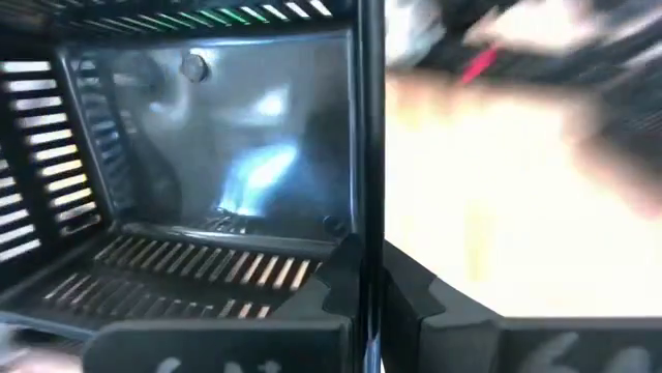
- d_depth(the surface at (495, 284), the surface at (237, 235)): 131 millimeters
- lens-to-surface at (579, 219) distance: 395 millimeters
- camera range to the surface at (636, 92): 430 millimeters
- depth reading for the surface at (523, 76): 477 millimeters
- the surface at (438, 60) depth value: 482 millimeters
- depth at the surface at (536, 96): 478 millimeters
